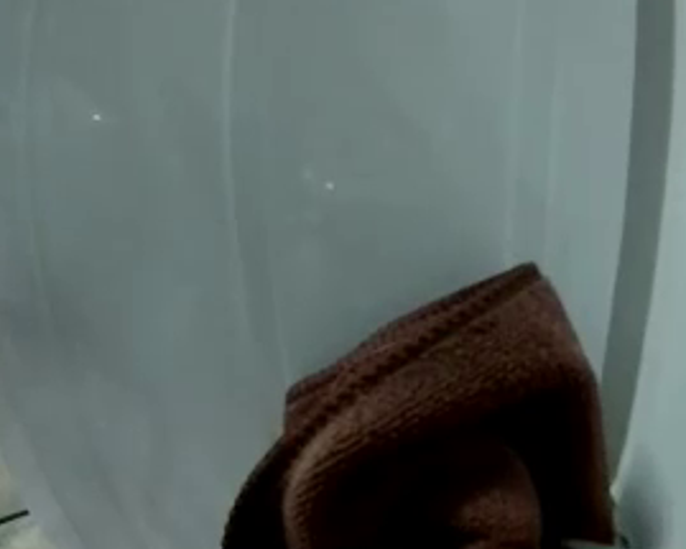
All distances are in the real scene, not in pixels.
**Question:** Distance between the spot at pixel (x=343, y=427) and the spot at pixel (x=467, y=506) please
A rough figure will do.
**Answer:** 34 mm.

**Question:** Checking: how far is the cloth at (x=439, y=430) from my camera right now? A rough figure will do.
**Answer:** 78 mm.

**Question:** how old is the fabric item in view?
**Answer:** Can't tell its age from a photo.

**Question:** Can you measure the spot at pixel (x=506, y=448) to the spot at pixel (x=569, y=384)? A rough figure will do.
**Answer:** 22 mm.

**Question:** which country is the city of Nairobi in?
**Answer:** Kenya

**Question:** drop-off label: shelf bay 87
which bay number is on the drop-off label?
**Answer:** Bay 87

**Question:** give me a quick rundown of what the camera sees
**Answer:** A folded, textured piece of fabric sits at the bottom of the view, in front of a smooth, pale surface with faint ridges or seams. Two tiny bright spots show on the surface, and the picture is a bit dim and blurry.

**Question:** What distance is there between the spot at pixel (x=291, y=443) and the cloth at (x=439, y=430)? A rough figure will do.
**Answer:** 36 mm.

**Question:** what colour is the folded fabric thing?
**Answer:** Dark reddish brown

